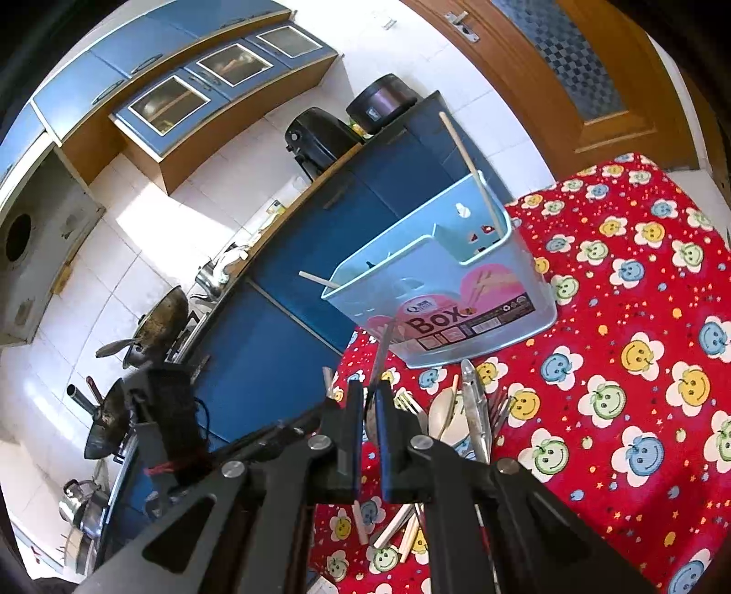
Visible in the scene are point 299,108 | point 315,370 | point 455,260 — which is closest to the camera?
point 455,260

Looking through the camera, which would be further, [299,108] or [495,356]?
[299,108]

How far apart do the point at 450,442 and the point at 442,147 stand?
3.999ft

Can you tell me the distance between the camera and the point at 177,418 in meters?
0.165

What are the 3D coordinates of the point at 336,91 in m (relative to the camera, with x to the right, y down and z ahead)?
(-0.183, -1.363, 1.278)

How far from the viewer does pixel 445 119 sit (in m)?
0.176

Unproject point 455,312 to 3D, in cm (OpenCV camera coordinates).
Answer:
(7.8, -0.5, 23.6)

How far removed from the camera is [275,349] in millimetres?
698

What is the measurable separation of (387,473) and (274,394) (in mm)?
688

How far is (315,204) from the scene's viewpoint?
0.751m

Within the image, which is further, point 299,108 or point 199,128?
point 299,108

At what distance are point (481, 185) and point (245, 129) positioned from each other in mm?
1425

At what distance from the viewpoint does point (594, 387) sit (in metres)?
0.152

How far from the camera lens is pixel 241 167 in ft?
3.622

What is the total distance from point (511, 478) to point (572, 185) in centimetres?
42.8

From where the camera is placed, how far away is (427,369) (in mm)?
320

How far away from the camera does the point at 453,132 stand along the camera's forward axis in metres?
0.180

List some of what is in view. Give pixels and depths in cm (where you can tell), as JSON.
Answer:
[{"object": "cloth", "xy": [640, 366]}, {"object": "thin metal handle", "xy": [382, 352]}, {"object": "box", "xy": [457, 293], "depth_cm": 22.0}]
